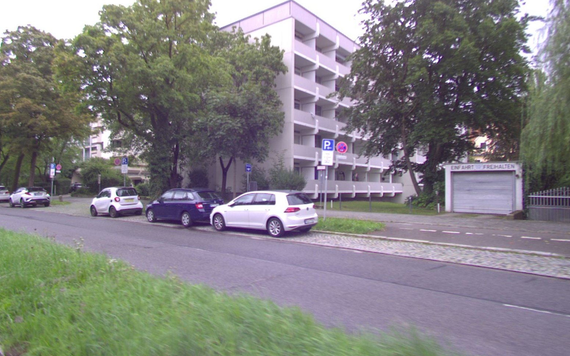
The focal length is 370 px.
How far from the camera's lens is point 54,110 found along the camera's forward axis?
33.0 m

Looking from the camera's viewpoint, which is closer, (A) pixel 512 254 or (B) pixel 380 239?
(A) pixel 512 254

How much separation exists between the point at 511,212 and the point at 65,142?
145ft

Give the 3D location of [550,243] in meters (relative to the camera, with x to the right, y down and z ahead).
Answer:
(6.86, 1.65, 10.22)

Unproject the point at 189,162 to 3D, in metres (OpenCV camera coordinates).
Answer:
(-7.91, -1.29, 29.89)

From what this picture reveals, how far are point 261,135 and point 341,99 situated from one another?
62.9 ft

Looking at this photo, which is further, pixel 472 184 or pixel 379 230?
pixel 472 184

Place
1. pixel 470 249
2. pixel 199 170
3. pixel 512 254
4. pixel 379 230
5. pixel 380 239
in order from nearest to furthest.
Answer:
pixel 512 254 → pixel 470 249 → pixel 380 239 → pixel 379 230 → pixel 199 170

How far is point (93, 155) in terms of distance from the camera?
6430 cm

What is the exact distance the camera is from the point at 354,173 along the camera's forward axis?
129ft

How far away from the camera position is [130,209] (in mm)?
18361

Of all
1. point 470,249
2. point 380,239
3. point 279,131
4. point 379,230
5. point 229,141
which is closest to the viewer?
point 470,249

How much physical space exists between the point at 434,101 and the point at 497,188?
5.44 m

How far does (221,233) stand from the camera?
1282cm

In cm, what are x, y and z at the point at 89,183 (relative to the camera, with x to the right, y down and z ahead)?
(-2261, 59, 4075)

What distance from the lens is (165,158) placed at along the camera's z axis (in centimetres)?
2069

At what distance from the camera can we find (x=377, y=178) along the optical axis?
41794 millimetres

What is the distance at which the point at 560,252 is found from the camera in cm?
911

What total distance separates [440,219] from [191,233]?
1039cm

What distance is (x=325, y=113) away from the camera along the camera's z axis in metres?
34.1

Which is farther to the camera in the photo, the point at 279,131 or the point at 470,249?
the point at 279,131

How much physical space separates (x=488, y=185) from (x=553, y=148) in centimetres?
493

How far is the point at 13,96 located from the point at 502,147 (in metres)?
66.0
